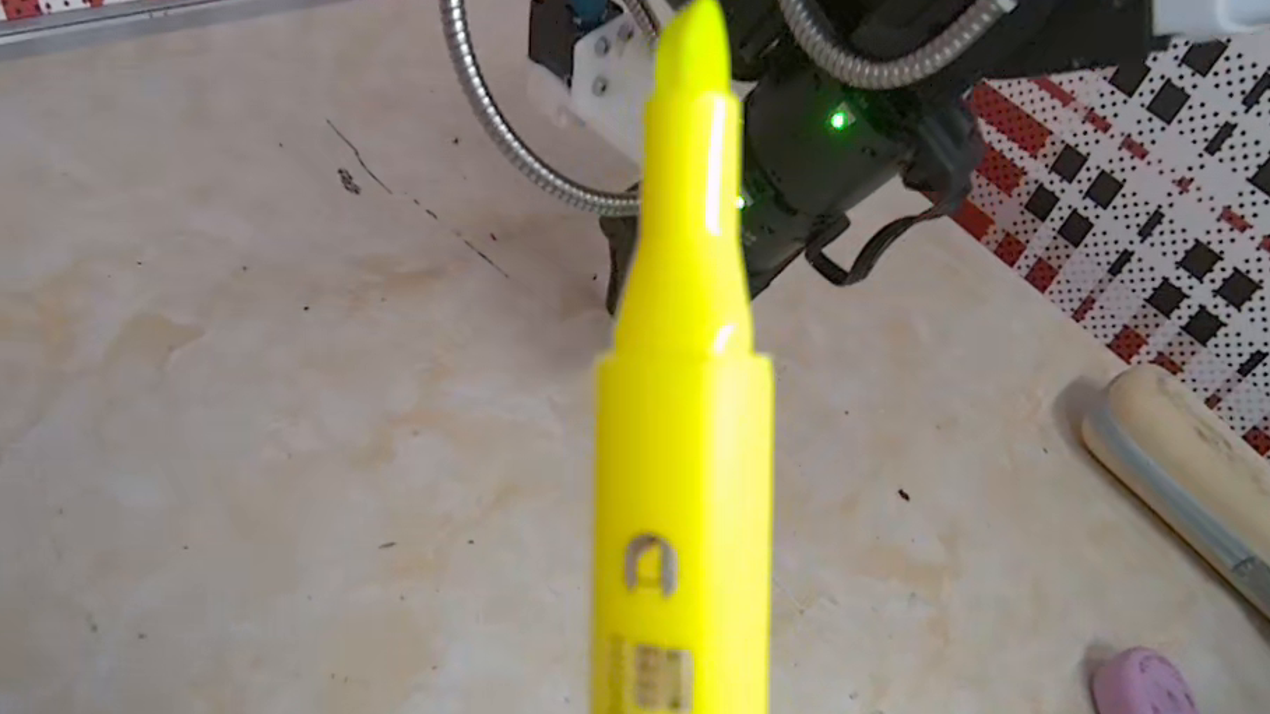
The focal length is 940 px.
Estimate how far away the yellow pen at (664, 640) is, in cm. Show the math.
Actual size ≈ 1.3 cm
Opposite edges: (594, 639), (766, 642)
Size in pixels = sqrt((766 - 594)^2 + (642 - 639)^2) = 172 px
Depth = focal length * actual size / size in pixels = 940 * 1.3 / 172 = 7.1 cm
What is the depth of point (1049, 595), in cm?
49.1
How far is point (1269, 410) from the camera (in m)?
0.66
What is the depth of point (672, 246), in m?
0.07
